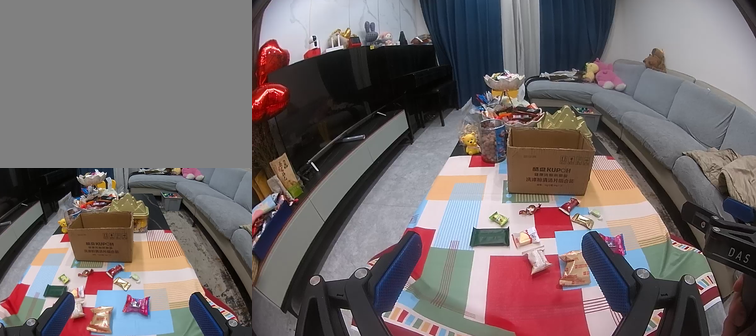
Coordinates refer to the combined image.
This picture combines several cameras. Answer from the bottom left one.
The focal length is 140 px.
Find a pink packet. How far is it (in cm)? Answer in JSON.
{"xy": [136, 304], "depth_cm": 36.8}
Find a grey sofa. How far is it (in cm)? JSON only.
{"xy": [243, 204], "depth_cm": 113.6}
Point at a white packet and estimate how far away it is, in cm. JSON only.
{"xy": [78, 310], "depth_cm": 35.1}
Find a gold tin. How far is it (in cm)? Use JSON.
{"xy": [132, 208], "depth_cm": 64.3}
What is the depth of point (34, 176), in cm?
149.2
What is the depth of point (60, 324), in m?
0.081
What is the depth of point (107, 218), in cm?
58.1
